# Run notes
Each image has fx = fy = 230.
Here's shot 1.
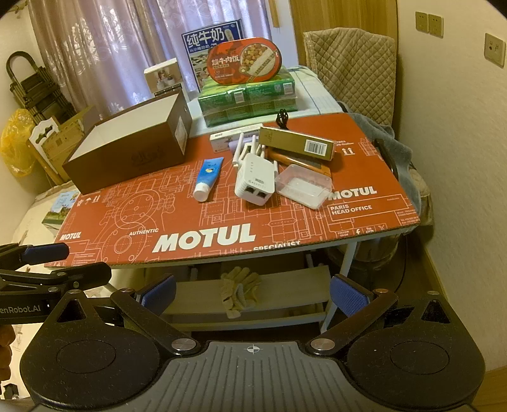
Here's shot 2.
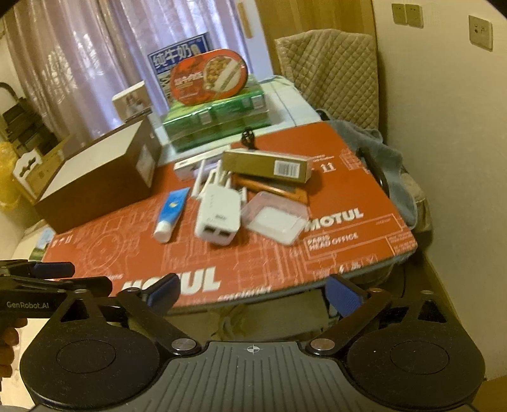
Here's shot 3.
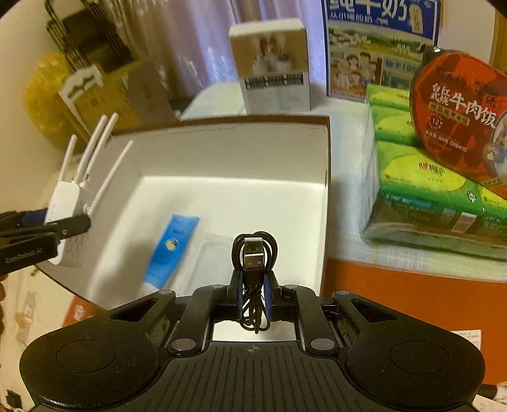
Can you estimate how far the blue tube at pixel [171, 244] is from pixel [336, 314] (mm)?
272 mm.
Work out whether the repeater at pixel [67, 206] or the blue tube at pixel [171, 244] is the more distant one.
The blue tube.
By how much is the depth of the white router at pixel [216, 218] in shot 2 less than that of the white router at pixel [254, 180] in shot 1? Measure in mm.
52 mm.
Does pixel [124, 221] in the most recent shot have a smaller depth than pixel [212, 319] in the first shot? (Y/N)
Y.
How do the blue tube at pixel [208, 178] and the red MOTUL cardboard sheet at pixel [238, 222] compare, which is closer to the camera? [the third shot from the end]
The red MOTUL cardboard sheet.
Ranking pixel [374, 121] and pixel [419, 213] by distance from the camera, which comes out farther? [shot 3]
Pixel [374, 121].
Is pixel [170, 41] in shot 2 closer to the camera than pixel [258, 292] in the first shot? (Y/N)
N.
